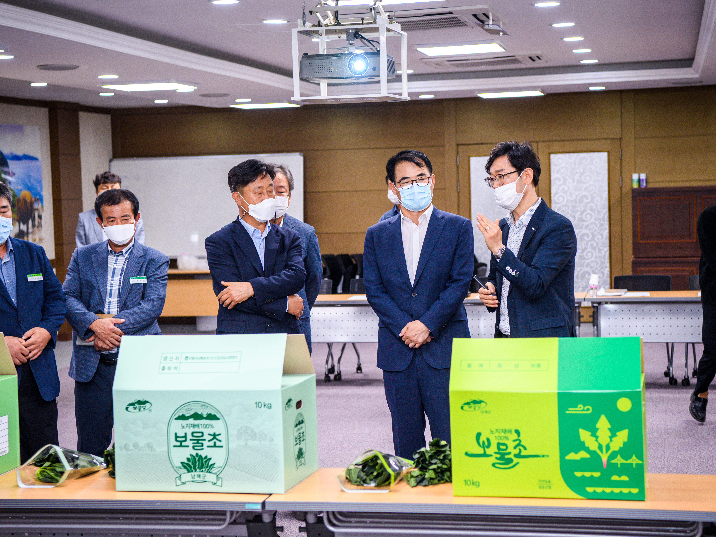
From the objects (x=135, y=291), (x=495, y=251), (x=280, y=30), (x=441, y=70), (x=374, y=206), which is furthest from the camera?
(x=374, y=206)

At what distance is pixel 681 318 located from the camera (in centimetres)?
600

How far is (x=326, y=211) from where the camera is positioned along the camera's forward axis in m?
10.6

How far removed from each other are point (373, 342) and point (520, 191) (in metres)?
3.87

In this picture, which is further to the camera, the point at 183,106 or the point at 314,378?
the point at 183,106

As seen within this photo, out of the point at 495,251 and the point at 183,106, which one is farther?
the point at 183,106

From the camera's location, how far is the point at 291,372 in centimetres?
207

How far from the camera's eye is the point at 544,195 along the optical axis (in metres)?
10.0

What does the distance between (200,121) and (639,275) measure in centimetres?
677

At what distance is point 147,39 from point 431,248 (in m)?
4.64

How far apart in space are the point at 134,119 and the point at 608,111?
22.4ft

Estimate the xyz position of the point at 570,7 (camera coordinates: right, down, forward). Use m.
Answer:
(1.70, -2.09, 5.84)

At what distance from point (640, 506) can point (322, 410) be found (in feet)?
13.8

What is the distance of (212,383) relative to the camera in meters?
1.88

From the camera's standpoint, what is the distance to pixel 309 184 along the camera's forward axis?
10635 millimetres

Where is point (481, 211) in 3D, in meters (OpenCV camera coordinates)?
(1.75, -0.81, 10.27)

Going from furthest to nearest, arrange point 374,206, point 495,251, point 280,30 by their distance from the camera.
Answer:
point 374,206, point 280,30, point 495,251

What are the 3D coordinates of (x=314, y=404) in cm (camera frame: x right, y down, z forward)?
(-13, 39, 207)

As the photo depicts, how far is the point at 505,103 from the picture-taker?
10016mm

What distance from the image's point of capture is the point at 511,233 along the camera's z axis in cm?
312

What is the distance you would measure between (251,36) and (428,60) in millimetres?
2138

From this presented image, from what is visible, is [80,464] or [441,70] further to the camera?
[441,70]

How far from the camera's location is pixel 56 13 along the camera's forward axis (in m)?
5.61
